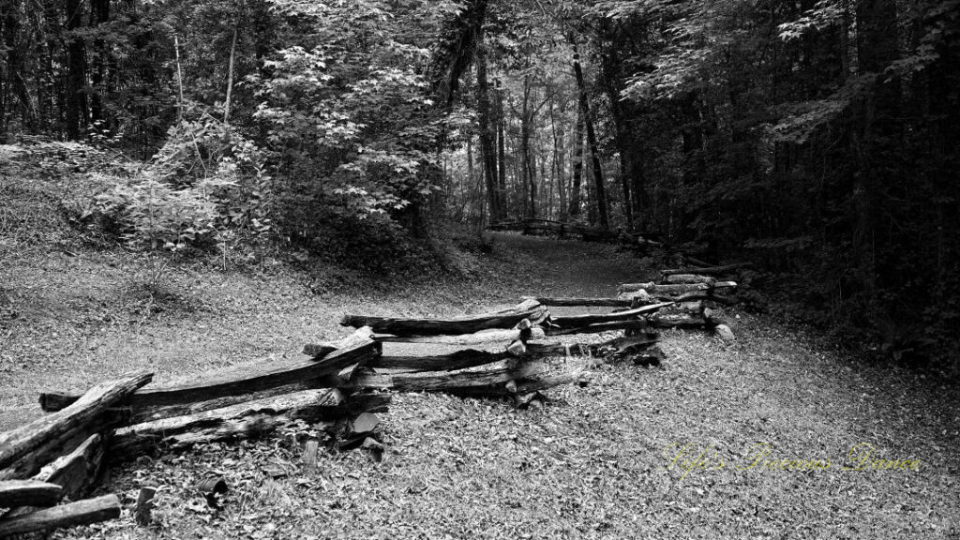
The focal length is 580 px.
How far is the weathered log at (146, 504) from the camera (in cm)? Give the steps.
Opposite edges: (147, 486), (141, 526)
Real span: about 29.8 cm
Apparent span = sqrt((147 - 141)^2 + (526 - 486)^2) = 40 px
Distance from the camera = focal length * real span / apparent span = 580 * 29.8 / 40 = 432.1 cm
